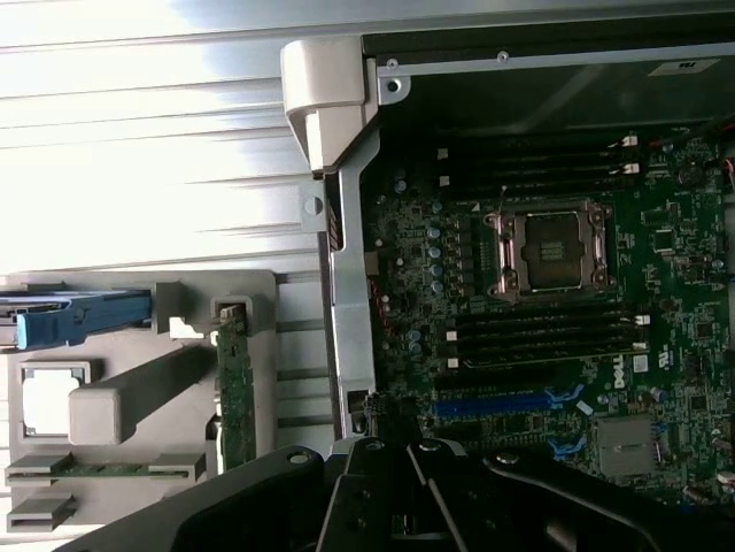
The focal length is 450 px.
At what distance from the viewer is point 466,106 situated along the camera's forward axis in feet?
0.917

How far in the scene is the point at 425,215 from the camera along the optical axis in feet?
1.146

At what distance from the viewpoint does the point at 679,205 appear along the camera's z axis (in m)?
0.353

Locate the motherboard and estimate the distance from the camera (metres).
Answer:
[551,345], 0.352 metres

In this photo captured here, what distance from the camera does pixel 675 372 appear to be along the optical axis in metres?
0.357

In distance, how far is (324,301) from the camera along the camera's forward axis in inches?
13.81

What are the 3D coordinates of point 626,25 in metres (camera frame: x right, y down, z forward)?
(0.119, -0.117, 0.204)

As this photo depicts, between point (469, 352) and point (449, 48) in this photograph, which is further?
point (469, 352)

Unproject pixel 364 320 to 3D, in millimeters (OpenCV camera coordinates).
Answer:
(-1, 17, 202)

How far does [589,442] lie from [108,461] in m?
0.389

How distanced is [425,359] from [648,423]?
18.5cm

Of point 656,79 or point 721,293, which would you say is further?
point 721,293

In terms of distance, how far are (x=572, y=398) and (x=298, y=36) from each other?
36.2 cm

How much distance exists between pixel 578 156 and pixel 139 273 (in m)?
0.359

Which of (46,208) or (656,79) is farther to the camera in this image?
(46,208)

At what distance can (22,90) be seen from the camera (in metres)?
0.364

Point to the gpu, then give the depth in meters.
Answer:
[236, 391], 0.311 meters

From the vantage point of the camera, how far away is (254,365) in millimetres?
366

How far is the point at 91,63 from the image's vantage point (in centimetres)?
36.3
